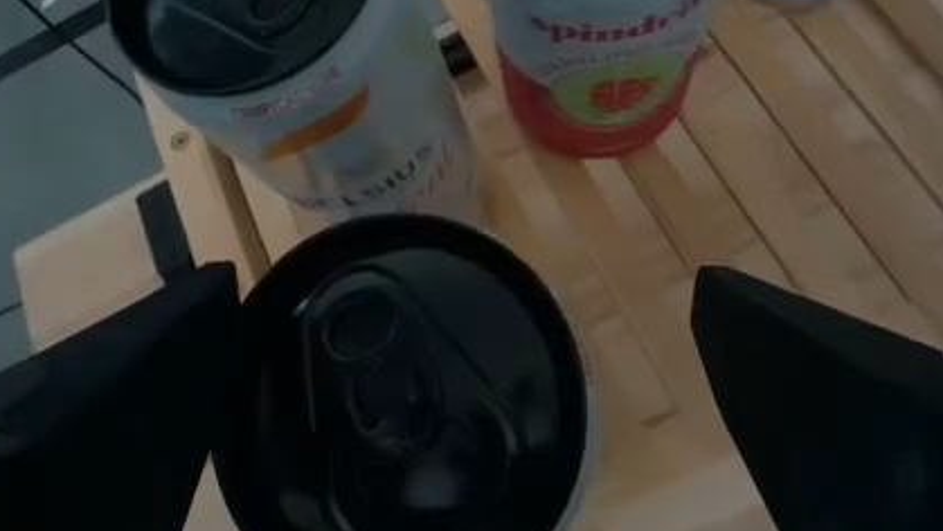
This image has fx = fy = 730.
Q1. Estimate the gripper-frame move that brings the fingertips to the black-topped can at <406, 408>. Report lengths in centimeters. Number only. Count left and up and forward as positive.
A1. 1.1, -0.8, -1.4

